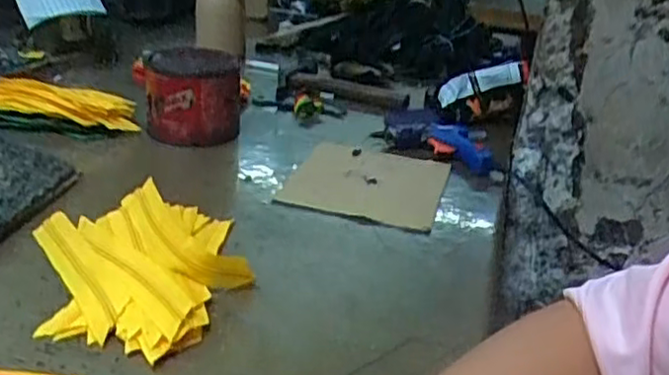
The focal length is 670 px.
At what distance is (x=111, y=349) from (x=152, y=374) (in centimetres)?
3.7

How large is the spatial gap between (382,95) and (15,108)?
1.609 feet

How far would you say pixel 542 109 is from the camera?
737mm

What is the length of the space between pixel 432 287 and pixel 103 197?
318mm

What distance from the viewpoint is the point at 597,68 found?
2.186 ft

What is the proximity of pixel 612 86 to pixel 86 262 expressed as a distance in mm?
519

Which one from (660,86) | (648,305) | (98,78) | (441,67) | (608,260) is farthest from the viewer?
(441,67)

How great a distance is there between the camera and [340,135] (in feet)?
2.73

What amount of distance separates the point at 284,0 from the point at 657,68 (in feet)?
2.41

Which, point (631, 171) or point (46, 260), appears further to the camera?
point (631, 171)

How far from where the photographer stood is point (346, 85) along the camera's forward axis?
3.233ft

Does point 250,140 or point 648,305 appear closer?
point 648,305

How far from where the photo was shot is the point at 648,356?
323mm

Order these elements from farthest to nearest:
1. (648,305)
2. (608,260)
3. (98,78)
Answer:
1. (98,78)
2. (608,260)
3. (648,305)

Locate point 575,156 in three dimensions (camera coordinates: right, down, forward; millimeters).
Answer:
(258, -33, 704)

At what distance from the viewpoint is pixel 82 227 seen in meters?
0.57

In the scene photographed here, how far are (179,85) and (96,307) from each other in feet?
1.05

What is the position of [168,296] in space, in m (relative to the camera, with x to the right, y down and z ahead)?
(-0.117, 0.077, 0.473)

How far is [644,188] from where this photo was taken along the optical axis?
69.0cm

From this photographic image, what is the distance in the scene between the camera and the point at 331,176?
705mm

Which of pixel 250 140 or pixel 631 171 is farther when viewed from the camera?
pixel 250 140

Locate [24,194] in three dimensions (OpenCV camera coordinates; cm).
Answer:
(-27.3, 0.7, 59.6)

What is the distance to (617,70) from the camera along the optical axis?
663 millimetres
